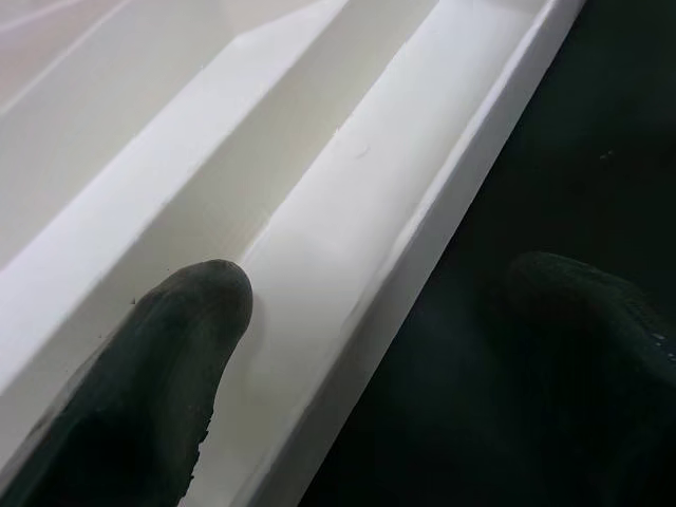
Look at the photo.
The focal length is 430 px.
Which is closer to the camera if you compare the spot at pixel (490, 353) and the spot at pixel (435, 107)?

The spot at pixel (490, 353)

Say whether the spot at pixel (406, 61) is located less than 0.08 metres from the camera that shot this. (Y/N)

N

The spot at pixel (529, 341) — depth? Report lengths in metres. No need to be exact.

0.09 metres

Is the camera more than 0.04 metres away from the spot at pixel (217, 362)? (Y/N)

Y

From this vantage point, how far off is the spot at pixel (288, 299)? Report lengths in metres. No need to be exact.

0.13 metres

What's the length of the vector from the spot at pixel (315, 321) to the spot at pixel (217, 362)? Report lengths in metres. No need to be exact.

0.04 metres

